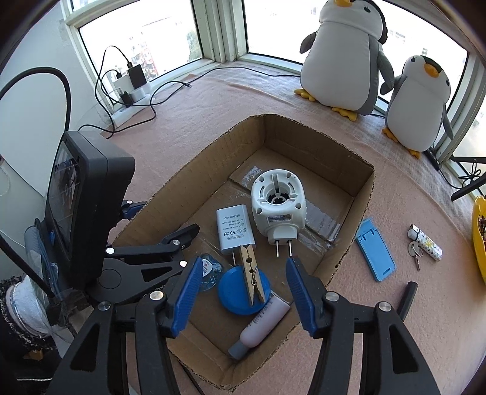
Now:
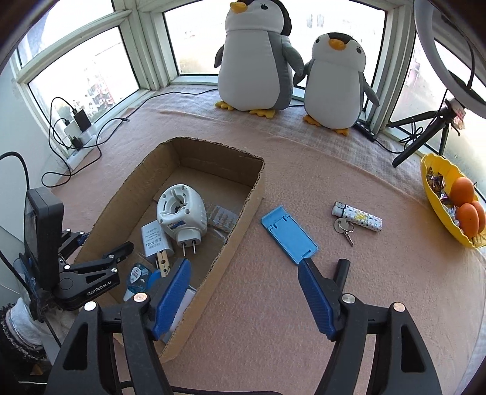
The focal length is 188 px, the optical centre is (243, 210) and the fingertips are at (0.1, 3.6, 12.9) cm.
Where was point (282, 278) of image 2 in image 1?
[363, 293]
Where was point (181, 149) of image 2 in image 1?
[273, 128]
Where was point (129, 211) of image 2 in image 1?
[201, 187]
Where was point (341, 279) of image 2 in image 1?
[409, 300]
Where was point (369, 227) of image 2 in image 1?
[433, 256]
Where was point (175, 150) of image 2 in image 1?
[265, 128]
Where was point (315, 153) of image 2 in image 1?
[395, 170]
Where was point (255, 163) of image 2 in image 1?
[364, 169]
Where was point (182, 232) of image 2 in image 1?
[281, 228]
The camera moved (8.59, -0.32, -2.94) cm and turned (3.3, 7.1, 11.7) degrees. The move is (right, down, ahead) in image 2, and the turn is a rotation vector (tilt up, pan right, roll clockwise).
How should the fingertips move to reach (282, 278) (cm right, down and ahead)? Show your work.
Match in image 1: (363, 293)
Lens distortion: too large to triangulate
Depth by eye ≈ 20.7 cm
Right of the camera ≈ 4.5 cm
Down from the camera ≈ 7.9 cm
Offset = (right, down, depth) - fingertips = (4.5, 7.9, 20.7) - (0.1, 3.6, 12.9) = (4.4, 4.3, 7.8) cm
Between the fingers? no
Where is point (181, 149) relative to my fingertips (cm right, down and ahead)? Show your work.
Match in image 1: (273, 128)
Lens distortion: too large to triangulate
Depth by eye ≈ 27.5 cm
Right of the camera ≈ -9.8 cm
Down from the camera ≈ -9.8 cm
Offset = (right, down, depth) - fingertips = (-9.8, -9.8, 27.5) - (0.1, 3.6, 12.9) = (-9.9, -13.4, 14.6) cm
Between the fingers? no
